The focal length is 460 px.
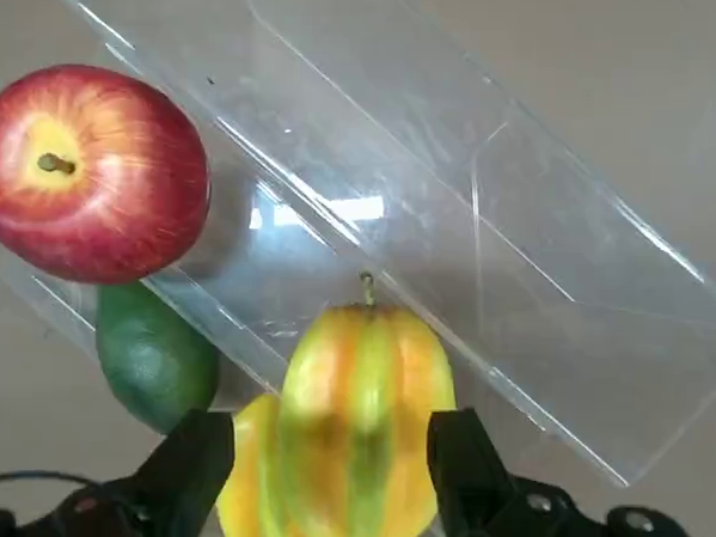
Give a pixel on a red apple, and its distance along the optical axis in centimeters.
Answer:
(91, 171), 15.1 centimeters

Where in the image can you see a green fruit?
[154,355]

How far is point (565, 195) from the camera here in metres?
0.307

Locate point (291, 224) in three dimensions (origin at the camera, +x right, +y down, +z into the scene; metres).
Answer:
(-0.045, -0.029, 0.310)

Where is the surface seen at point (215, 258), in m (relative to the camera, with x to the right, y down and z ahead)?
(-0.096, -0.006, 0.312)

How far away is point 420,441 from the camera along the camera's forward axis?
17.0cm

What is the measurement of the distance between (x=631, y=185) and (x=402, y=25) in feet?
0.609

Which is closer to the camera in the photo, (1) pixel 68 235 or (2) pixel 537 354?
(1) pixel 68 235

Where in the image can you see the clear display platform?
(505, 270)

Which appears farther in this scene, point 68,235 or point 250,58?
point 250,58

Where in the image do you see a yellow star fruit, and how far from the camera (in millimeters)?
(363,426), 165 millimeters

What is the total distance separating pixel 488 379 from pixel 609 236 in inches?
4.98

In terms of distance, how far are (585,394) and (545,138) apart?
0.176 metres

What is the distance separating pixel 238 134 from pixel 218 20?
75 millimetres

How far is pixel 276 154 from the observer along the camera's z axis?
308mm

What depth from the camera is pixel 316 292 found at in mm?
313

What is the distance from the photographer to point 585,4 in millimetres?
299

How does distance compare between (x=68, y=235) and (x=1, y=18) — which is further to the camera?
(x=1, y=18)

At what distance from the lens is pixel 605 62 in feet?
0.987

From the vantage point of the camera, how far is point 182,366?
23.8 centimetres

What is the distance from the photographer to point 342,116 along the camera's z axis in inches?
12.06
